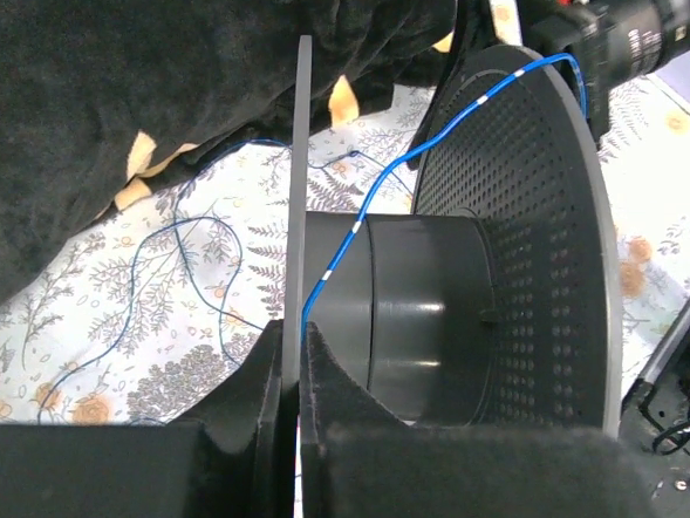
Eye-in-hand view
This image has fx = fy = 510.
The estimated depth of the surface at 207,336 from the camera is 43.4 cm.
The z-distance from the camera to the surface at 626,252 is 55.9 cm.
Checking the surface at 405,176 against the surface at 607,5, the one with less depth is the surface at 607,5.
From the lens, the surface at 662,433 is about 50.1 cm away.
